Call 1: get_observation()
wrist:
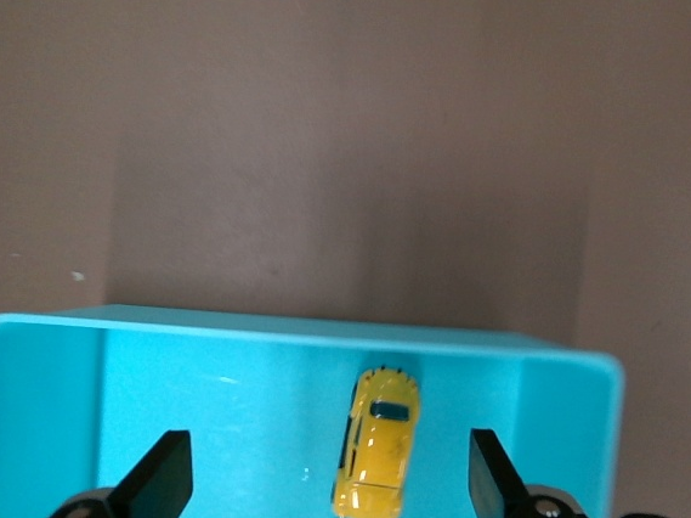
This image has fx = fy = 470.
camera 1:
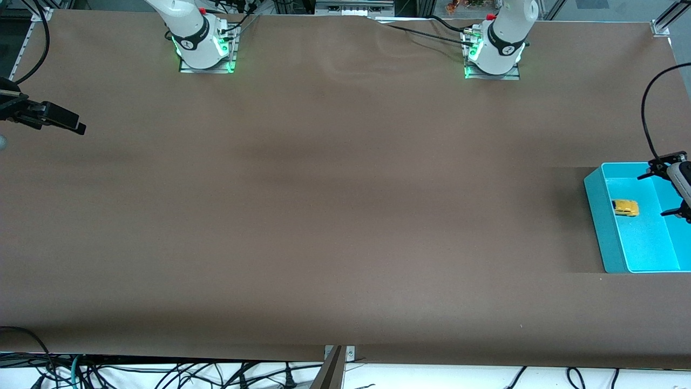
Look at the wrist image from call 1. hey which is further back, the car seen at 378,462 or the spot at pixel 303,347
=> Probably the spot at pixel 303,347.
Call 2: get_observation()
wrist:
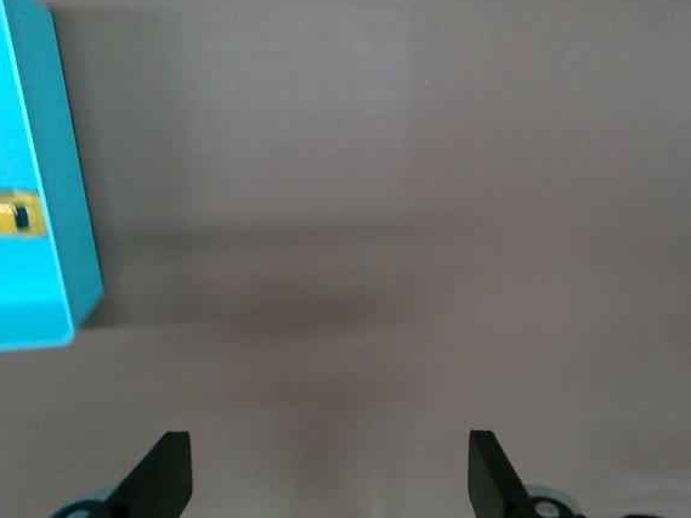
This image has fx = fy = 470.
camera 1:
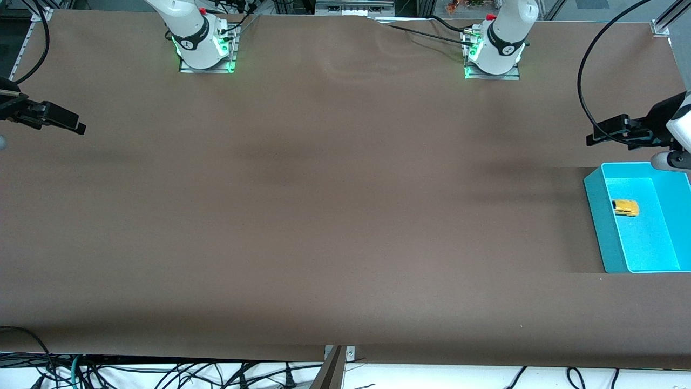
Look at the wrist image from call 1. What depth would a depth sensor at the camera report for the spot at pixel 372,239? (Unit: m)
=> Roughly 0.329m.
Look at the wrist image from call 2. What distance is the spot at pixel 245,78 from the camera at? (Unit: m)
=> About 0.494m.
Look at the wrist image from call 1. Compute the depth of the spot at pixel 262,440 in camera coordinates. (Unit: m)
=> Roughly 0.330m.
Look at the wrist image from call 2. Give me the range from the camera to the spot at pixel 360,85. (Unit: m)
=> I'd estimate 0.506m.
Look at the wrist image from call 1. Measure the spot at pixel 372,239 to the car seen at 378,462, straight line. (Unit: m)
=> roughly 0.145m
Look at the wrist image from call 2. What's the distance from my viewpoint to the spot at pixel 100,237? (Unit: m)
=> The spot at pixel 100,237 sits about 0.526m away.
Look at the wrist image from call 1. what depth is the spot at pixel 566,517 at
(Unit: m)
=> Maybe 0.099m.
